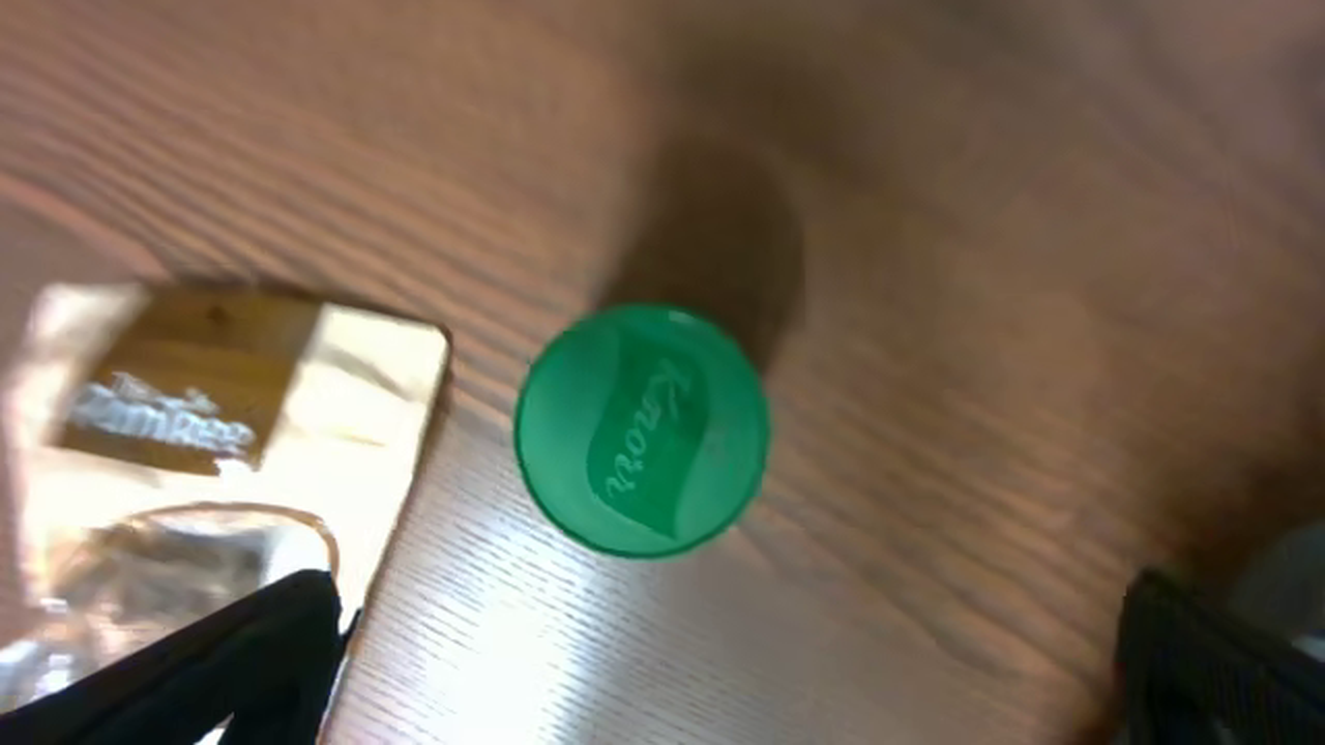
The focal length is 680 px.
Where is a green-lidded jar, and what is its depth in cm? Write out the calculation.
Position in the image: (642, 431)
Edge pixels: (514, 431), (769, 431)
Size in pixels = 769 - 514 = 255 px
True size ≈ 6.4 cm
Distance from the camera = focal length * true size / size in pixels = 680 * 6.4 / 255 = 17.1 cm
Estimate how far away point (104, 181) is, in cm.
24.8
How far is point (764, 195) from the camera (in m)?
0.246
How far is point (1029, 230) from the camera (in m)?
0.246
